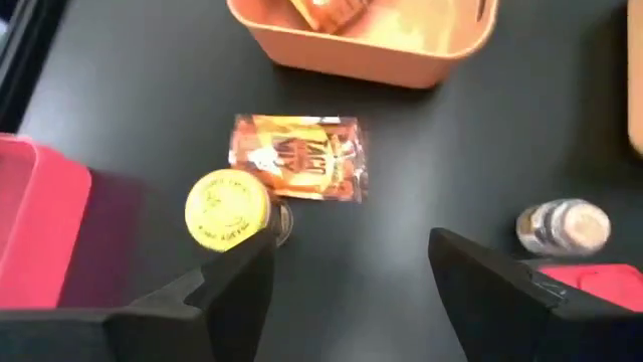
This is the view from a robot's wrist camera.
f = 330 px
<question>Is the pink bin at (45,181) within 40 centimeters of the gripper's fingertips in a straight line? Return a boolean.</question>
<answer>True</answer>
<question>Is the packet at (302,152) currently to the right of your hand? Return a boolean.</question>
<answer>False</answer>
